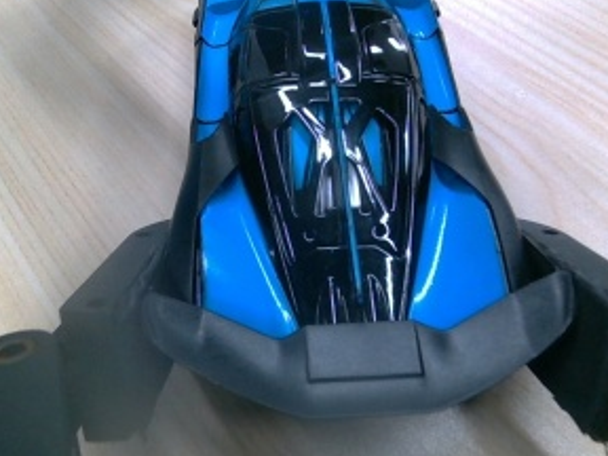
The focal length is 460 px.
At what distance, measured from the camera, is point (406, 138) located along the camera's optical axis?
0.091 m

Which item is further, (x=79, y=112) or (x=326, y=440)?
(x=79, y=112)

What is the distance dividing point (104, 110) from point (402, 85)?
90 millimetres

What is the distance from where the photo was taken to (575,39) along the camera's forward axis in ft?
0.493

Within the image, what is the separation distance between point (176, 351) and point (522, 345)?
46mm

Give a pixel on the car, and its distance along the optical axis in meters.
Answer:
[332,159], 0.088 meters

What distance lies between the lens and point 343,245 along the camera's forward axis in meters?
0.081

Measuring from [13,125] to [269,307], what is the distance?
108 millimetres

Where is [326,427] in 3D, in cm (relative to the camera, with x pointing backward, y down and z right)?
(-9.3, 4.0, 0.4)

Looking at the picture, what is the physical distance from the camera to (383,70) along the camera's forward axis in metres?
0.095

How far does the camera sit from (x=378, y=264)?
0.262ft

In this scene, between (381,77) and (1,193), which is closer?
(381,77)

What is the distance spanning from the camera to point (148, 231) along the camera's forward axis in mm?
85

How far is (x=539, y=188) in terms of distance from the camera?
12.1cm

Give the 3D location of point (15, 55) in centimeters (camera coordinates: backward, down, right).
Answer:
(-14.8, -5.7, -9.5)

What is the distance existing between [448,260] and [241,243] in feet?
0.120

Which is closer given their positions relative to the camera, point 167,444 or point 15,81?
point 167,444

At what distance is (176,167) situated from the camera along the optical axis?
12.5 cm
